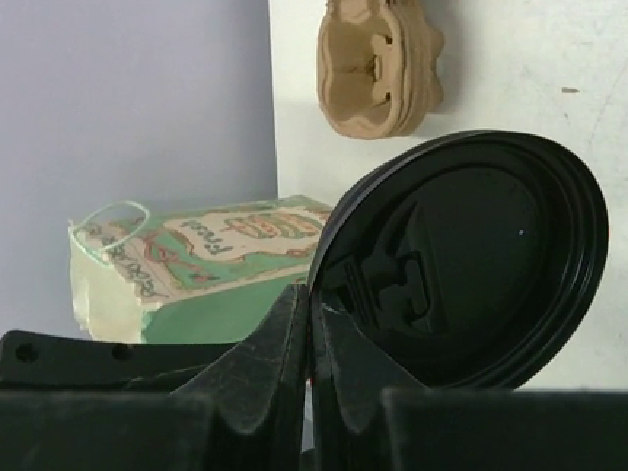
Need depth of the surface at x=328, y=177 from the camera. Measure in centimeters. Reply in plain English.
Close to 63.5 cm.
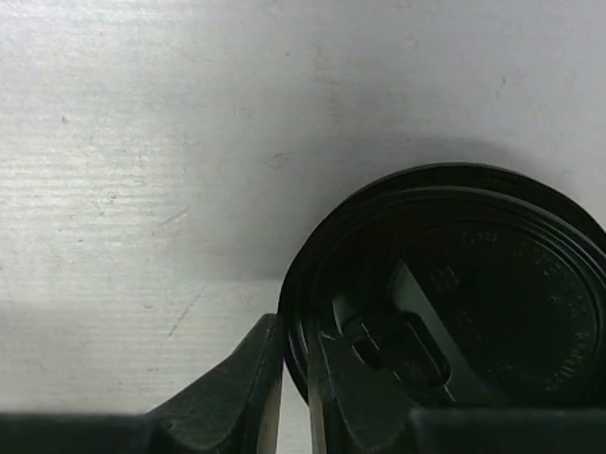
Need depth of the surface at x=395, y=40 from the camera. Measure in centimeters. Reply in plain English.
Close to 13.7 cm.
